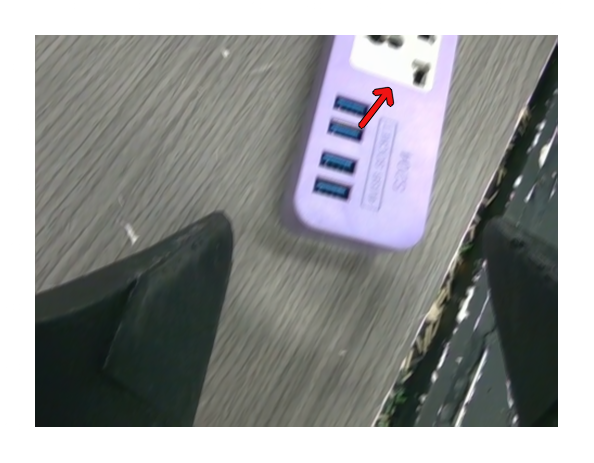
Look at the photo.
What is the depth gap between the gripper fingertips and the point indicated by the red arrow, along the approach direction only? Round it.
0.05 meters.
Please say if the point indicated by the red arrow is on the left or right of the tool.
Right.
